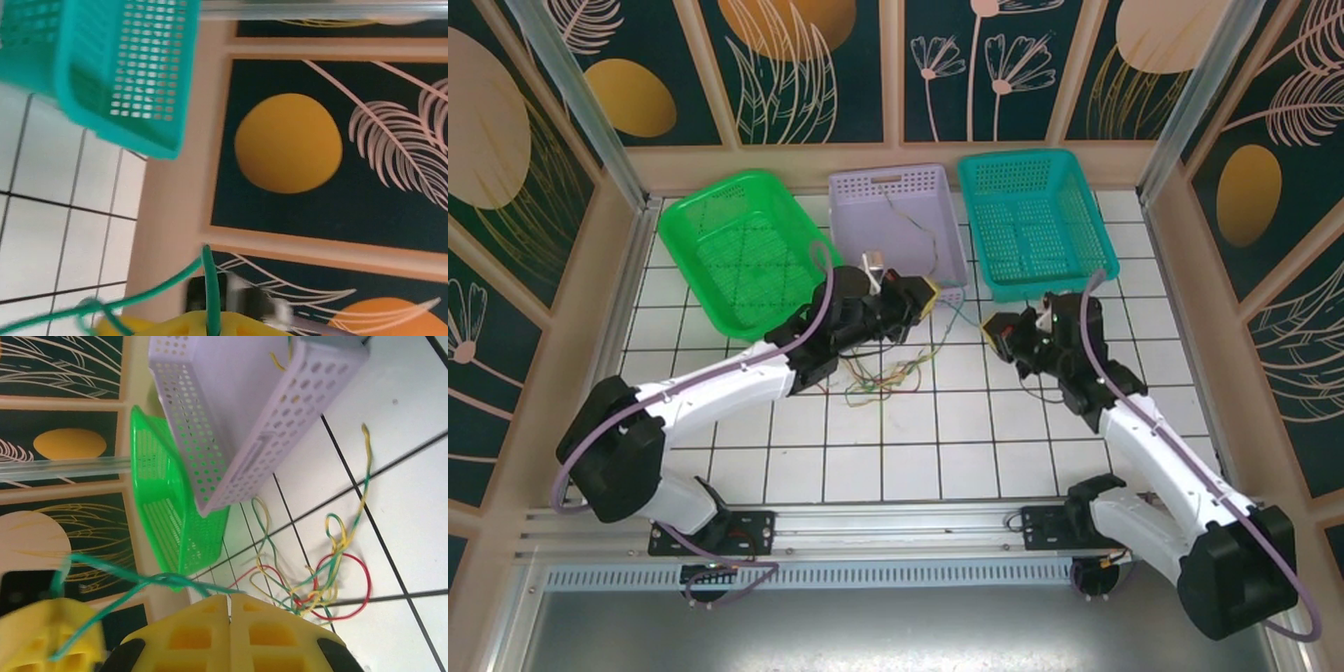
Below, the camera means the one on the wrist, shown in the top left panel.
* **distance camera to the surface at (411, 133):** 63.7 cm
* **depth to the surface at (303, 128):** 67.4 cm
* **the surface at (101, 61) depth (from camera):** 47.2 cm
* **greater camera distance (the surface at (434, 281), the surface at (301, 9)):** the surface at (301, 9)
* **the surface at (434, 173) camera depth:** 61.6 cm
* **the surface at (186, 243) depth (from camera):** 66.6 cm
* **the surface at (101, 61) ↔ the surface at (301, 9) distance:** 39.9 cm
